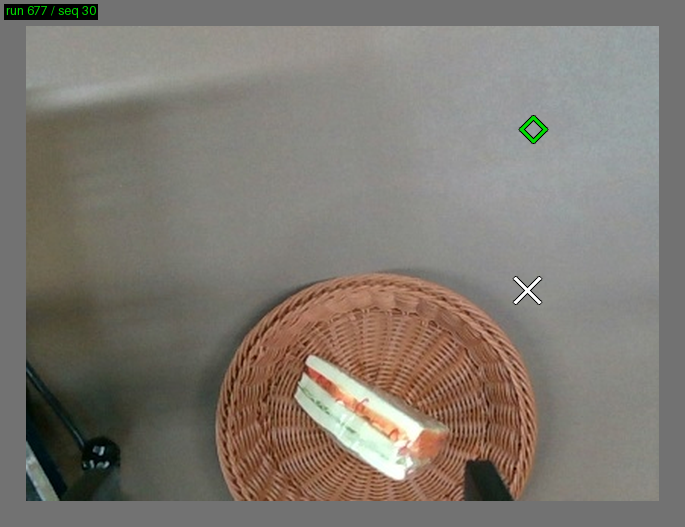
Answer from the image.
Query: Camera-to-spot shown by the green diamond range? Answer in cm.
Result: ~54.3 cm
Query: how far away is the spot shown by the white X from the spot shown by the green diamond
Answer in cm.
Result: ~15.2 cm
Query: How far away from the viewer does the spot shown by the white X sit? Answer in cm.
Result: ~56.1 cm
